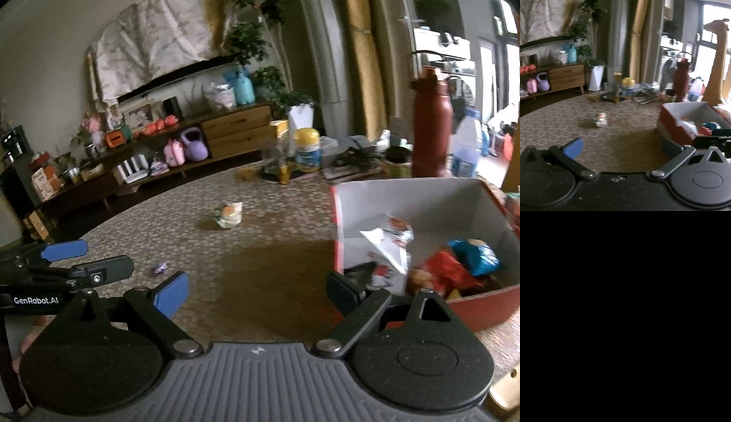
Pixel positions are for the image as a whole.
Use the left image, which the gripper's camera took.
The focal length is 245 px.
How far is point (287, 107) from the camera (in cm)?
156.1
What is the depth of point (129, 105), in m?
1.735
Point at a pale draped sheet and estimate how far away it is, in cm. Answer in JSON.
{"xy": [153, 42], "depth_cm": 134.7}
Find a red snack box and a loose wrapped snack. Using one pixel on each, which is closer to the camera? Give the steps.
Red snack box: pixel (423, 202), depth ≈ 32.7 cm
Loose wrapped snack: pixel (229, 215), depth ≈ 50.1 cm
Compare the depths: 32.7 < 50.1
Closer: red snack box
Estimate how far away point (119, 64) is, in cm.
144.4
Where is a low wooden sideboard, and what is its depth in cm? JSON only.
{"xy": [239, 128], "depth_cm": 164.6}
